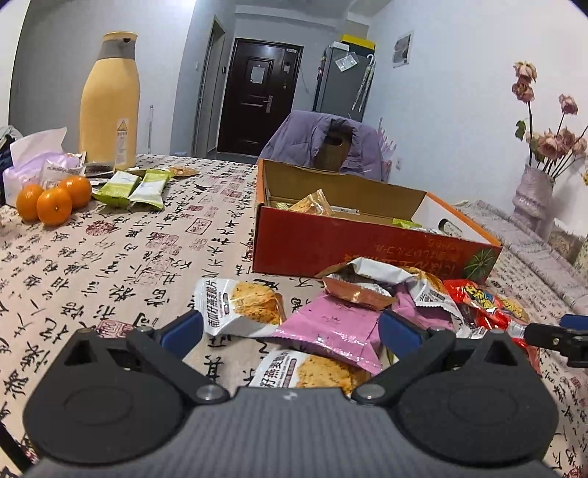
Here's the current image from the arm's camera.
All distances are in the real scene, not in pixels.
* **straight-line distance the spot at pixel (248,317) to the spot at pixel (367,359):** 8.5 cm
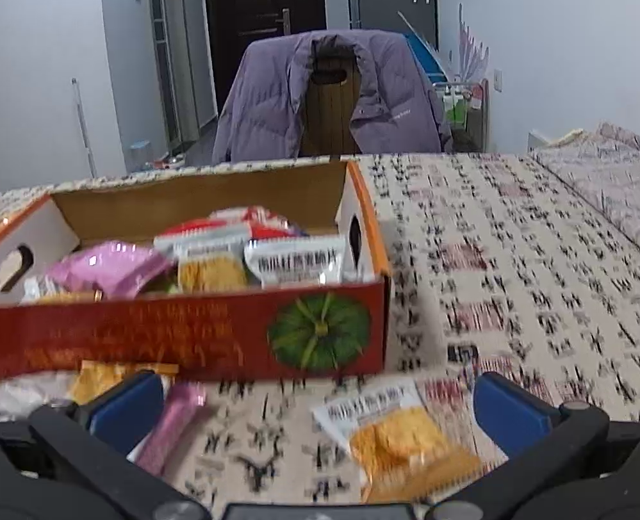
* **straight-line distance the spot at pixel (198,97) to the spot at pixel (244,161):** 345.0 cm
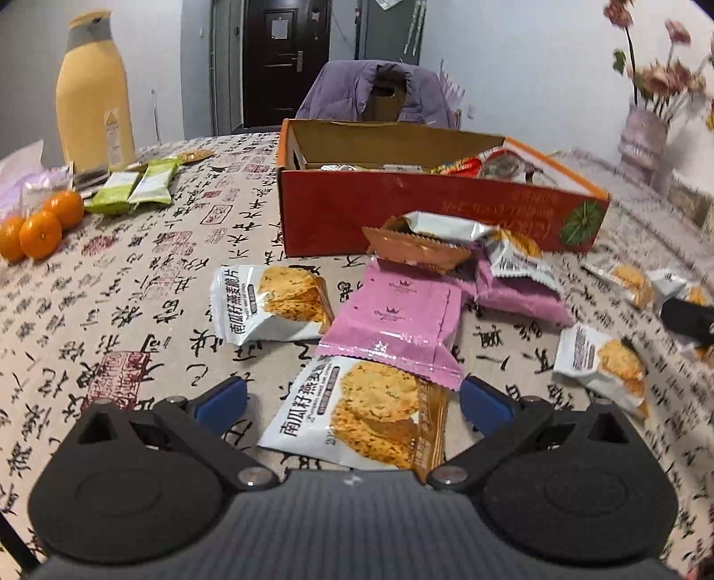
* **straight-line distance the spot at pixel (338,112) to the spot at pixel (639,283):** 110.0 cm
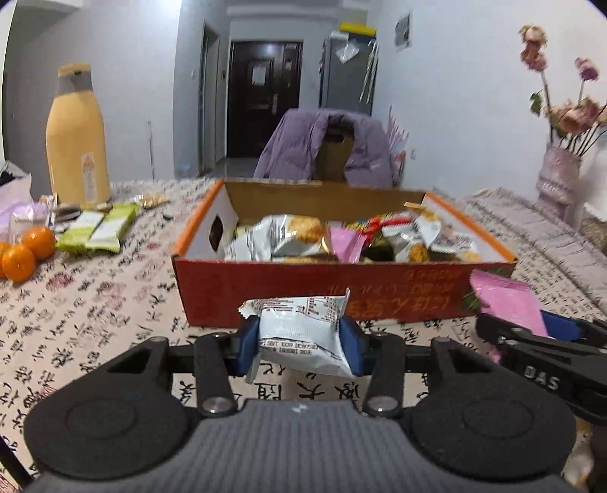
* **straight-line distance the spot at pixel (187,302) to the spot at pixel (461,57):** 166.7 cm
